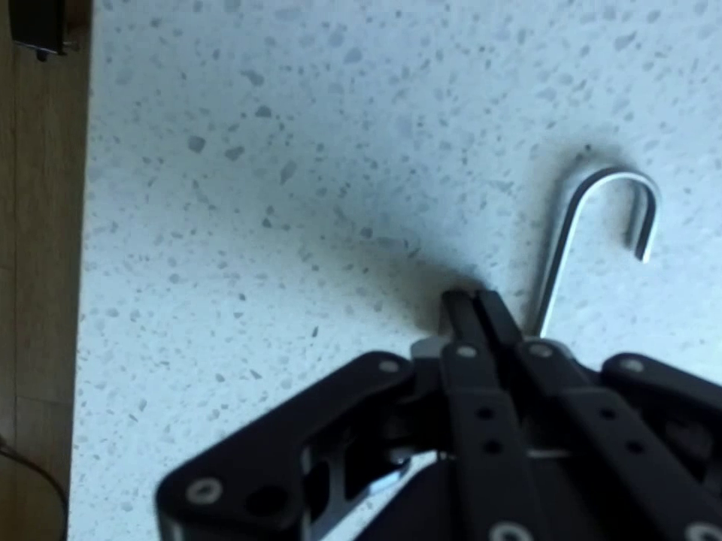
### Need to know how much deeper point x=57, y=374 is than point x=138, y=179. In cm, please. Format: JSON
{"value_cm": 112.0}

